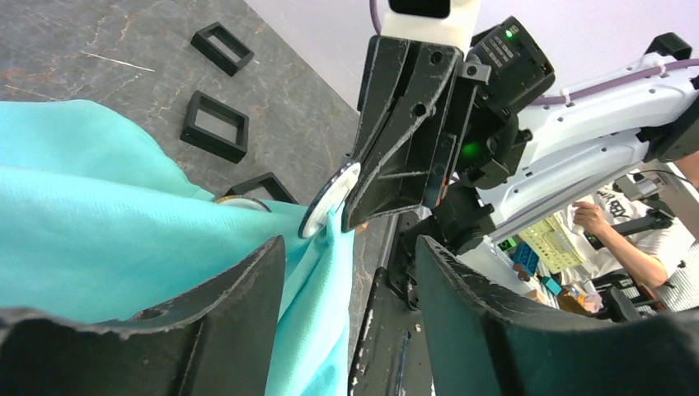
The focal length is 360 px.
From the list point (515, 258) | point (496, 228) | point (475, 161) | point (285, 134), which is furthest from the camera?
point (515, 258)

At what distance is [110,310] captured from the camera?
0.198 m

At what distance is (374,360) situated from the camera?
39.4cm

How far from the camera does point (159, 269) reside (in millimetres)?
188

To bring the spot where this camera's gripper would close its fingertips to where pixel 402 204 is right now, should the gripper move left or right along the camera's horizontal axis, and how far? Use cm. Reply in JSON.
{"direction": "right", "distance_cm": 3.2}

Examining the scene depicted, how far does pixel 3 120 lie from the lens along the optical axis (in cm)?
25.5

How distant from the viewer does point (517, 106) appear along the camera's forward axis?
11.64 inches

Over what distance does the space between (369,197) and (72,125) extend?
258 millimetres

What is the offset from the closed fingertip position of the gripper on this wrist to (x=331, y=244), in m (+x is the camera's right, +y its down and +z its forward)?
(-0.009, 0.003, 0.018)

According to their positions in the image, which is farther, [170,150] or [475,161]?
[170,150]

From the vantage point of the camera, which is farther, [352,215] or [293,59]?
[293,59]

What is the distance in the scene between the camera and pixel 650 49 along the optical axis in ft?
1.233

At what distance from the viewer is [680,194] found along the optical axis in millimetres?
855

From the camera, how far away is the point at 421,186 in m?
0.234

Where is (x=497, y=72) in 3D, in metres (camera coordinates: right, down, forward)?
(0.108, -0.096, 0.269)

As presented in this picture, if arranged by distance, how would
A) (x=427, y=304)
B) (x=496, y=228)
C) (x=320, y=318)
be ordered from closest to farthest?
(x=427, y=304), (x=320, y=318), (x=496, y=228)

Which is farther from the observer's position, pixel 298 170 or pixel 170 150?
pixel 298 170

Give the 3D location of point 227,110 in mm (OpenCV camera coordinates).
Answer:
(-156, -109, 435)

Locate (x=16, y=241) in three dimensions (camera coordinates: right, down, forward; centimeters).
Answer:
(-16.3, 2.0, 17.0)

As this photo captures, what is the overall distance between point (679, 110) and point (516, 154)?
7.13 inches

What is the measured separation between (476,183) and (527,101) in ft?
0.288

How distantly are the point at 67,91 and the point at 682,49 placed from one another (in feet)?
1.965

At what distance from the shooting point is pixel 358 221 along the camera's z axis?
188 mm

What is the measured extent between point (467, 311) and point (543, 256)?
101.6cm

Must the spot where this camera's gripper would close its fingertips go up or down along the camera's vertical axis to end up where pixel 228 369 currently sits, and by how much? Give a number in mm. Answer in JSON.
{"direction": "down", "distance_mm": 19}

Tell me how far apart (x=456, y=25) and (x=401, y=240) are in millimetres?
383

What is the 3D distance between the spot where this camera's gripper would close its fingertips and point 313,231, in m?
0.024
